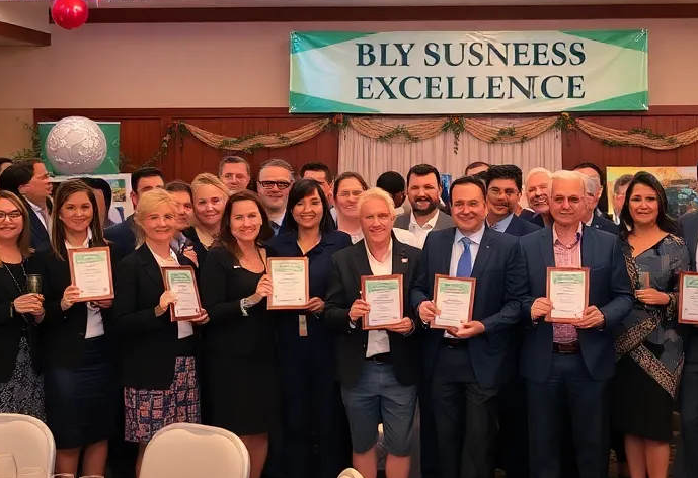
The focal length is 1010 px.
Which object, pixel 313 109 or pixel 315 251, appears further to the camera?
pixel 313 109

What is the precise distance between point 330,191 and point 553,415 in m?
2.46

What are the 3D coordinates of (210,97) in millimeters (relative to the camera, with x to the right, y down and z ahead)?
(-1416, -1456, 10566)

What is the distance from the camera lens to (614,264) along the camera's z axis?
14.9ft

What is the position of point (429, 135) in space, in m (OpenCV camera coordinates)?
(0.81, -1.05, 10.20)

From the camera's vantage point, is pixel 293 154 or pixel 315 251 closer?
pixel 315 251

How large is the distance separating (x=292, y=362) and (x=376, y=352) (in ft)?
1.72

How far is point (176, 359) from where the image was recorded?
4810mm

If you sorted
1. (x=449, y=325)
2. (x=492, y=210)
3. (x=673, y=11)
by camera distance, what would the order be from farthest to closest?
1. (x=673, y=11)
2. (x=492, y=210)
3. (x=449, y=325)

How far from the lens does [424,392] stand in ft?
17.2

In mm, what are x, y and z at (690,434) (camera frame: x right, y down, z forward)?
(1642, 947, 4765)

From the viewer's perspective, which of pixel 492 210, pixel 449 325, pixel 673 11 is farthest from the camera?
pixel 673 11

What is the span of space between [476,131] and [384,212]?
18.4ft

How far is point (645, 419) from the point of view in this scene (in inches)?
186

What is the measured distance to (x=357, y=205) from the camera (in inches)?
203

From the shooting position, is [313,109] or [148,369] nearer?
[148,369]

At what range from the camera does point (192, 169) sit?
34.9 feet

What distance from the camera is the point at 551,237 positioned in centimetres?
465

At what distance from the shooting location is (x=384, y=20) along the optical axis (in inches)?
403

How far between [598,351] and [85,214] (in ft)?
8.05

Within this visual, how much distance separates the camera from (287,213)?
5.25 meters

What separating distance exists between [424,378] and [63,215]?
1863 millimetres

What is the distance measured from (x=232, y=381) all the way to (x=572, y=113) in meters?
6.16
